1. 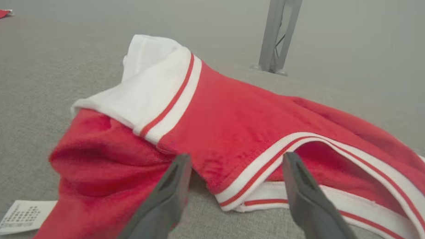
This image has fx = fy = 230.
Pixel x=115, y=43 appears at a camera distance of thirty-nine centimetres.
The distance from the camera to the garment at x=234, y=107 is nineteen centimetres.
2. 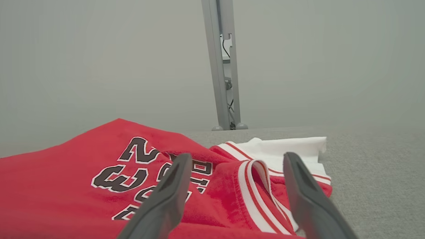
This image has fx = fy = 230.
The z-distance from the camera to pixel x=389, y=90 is sixty-one centimetres.
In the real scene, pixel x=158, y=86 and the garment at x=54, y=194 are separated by forty-five centimetres, point to point.
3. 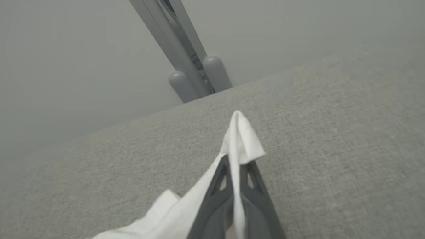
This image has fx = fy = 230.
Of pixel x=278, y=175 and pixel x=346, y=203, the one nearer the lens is pixel x=346, y=203.
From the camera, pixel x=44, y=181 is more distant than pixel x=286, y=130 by six centimetres.
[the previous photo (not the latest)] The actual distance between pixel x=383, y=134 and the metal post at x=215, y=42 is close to forty-five centimetres.
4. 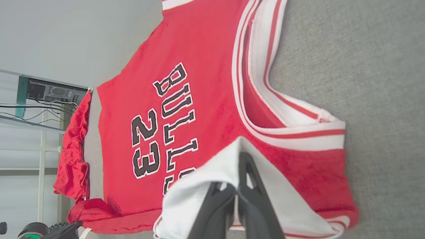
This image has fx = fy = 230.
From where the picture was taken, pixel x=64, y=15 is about seventy-two centimetres away.
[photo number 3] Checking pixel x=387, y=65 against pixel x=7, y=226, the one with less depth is pixel x=387, y=65.
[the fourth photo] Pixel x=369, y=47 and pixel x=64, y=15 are eighty-three centimetres apart.
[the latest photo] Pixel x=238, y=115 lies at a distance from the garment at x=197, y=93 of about seven centimetres.
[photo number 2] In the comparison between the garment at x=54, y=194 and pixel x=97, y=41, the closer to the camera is the garment at x=54, y=194.
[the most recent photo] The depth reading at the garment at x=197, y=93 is twenty-six centimetres.
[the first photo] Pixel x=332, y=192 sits sixteen centimetres from the camera.
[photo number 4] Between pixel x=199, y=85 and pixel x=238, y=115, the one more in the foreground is pixel x=238, y=115.
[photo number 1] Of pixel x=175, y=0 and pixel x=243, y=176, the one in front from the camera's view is pixel x=243, y=176.
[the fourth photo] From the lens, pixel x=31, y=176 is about two hundred thirty-one centimetres away.
